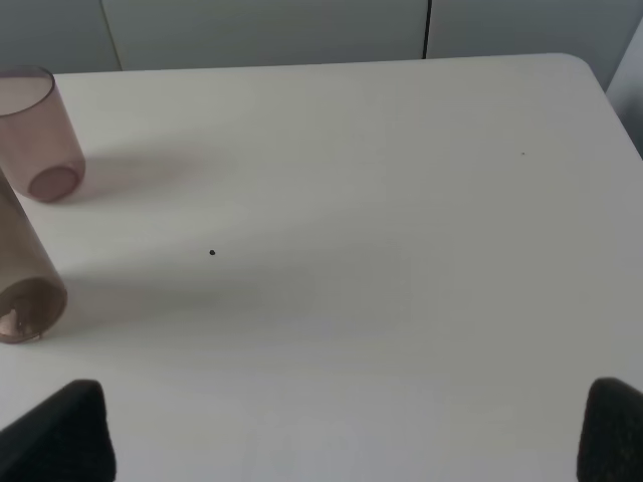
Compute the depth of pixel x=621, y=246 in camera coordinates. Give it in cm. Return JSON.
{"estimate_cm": 52.0}
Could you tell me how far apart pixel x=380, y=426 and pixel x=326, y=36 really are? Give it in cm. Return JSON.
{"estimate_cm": 57.2}
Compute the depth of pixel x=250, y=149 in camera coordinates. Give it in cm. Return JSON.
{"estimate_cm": 60.0}
